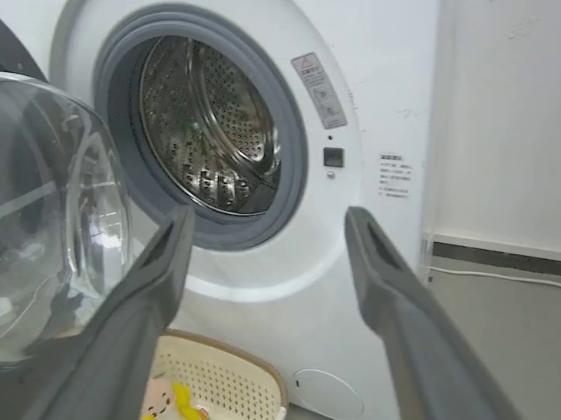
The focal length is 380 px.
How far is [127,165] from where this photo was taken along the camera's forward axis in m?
0.574

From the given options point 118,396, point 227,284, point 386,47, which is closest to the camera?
point 118,396

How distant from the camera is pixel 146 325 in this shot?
0.250 ft

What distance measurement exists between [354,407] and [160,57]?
610mm

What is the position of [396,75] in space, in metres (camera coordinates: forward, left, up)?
(0.328, -0.100, 0.118)

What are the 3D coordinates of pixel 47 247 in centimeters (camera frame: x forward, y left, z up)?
(37.7, 24.4, -4.0)

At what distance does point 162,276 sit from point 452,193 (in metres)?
0.922

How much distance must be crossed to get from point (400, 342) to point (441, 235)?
3.144ft

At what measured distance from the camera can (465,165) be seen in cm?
85.8

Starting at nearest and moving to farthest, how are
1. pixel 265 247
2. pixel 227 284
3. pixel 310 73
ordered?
pixel 310 73
pixel 265 247
pixel 227 284

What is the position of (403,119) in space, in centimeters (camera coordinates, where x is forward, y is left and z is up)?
(34.4, -11.1, 8.3)

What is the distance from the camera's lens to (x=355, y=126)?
0.382 metres

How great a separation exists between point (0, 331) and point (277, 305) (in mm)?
327

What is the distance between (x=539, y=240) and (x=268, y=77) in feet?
2.586

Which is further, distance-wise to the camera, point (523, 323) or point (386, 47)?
point (523, 323)

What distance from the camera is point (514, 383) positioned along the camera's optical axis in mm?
678

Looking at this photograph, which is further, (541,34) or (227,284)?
(541,34)

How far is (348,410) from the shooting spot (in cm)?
59.1

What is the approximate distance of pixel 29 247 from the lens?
0.358 metres

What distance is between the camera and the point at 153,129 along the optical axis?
0.625 metres

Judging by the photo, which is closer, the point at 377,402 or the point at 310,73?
the point at 310,73

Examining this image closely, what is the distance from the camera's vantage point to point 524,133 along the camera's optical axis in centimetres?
78.1

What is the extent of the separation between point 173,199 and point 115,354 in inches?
22.73
